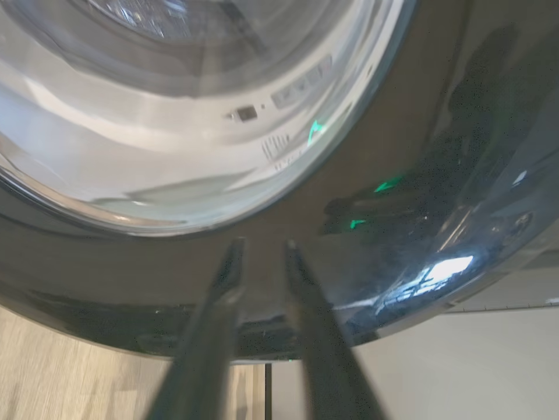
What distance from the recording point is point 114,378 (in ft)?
2.139

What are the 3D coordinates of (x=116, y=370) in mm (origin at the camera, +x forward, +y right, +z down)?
(661, -391, 387)

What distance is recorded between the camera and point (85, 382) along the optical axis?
57.5cm

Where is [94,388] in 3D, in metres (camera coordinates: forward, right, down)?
(0.595, -0.404, 0.391)

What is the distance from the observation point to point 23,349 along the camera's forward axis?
465mm

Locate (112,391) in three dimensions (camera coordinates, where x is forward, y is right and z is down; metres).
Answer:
(0.641, -0.391, 0.427)

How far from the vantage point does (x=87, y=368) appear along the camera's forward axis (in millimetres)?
583

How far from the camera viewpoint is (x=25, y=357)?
0.467 m

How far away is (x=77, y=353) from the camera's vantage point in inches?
22.30

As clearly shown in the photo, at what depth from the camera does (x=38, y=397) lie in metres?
0.479

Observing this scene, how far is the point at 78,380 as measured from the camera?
0.560 meters

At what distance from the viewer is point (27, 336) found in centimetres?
47.4
